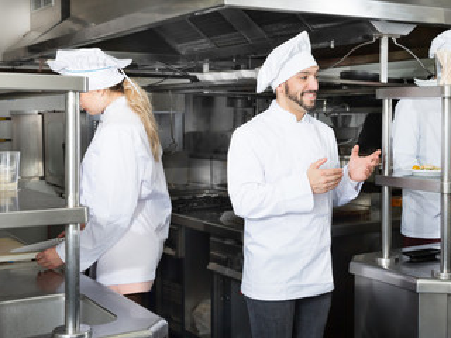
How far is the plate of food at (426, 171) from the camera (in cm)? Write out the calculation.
Edge pixels: (411, 170), (441, 170)
Real size ≈ 12.0 cm
Size in the image = 441 - 411 = 30 px
Focal length ≈ 700 px
Distance from the camera = focal length * real size / size in the image = 700 * 12.0 / 30 = 280.0 cm
